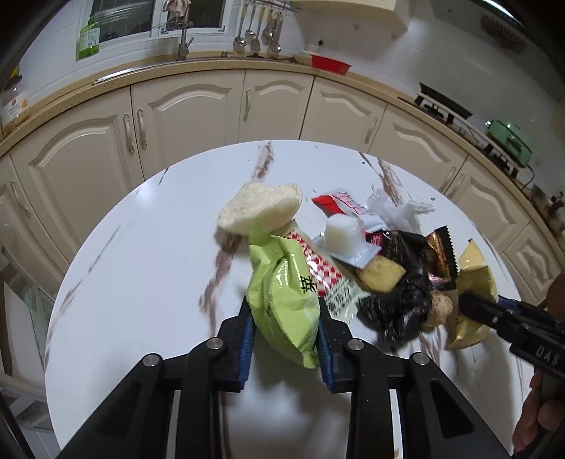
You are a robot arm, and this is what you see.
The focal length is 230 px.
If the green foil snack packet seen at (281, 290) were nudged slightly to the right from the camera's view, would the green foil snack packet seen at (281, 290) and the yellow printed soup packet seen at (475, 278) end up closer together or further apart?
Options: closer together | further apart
closer together
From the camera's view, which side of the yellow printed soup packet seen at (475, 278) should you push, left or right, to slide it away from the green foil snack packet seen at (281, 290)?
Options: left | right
left
